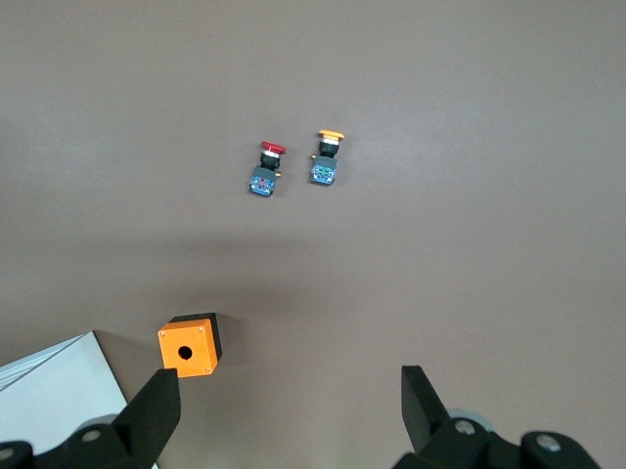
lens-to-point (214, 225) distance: 0.602 meters
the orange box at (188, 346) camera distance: 0.566 meters
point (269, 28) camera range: 0.557 meters
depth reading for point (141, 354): 0.636 meters
